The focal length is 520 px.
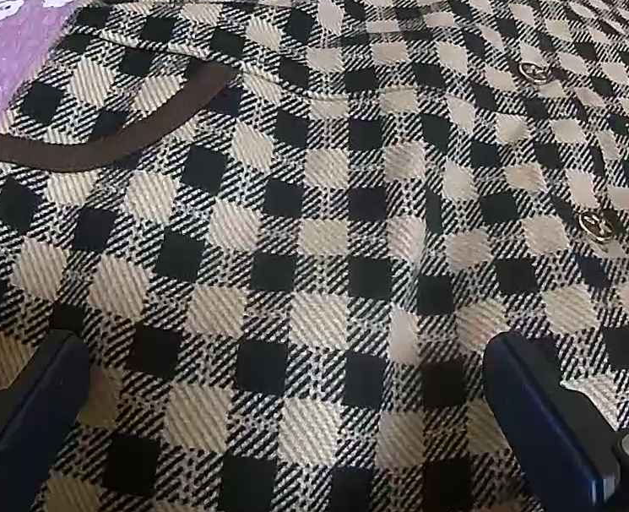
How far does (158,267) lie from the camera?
135 millimetres

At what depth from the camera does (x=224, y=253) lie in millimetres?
144

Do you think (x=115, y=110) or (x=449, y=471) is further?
(x=115, y=110)

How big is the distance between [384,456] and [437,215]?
80 mm

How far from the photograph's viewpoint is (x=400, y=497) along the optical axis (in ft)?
0.390

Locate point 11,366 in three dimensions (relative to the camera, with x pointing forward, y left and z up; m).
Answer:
(0.114, 0.076, -0.030)

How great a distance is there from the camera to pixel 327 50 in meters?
0.200

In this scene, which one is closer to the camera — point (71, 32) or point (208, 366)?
point (208, 366)

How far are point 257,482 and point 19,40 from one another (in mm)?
209

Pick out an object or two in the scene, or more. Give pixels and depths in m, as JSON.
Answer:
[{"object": "large black-and-beige checked coat", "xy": [376, 135], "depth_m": 0.174}]

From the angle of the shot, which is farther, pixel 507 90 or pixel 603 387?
pixel 507 90

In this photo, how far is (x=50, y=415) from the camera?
8.9cm

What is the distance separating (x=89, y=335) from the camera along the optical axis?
0.121 m

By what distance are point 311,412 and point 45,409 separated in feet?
0.202

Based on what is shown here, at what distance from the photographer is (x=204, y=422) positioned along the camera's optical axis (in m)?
0.116

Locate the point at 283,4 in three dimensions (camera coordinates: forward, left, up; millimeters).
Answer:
(201, 12, 105)

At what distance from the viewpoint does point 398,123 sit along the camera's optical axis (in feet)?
0.564

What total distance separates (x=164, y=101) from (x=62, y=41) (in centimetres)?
4.7
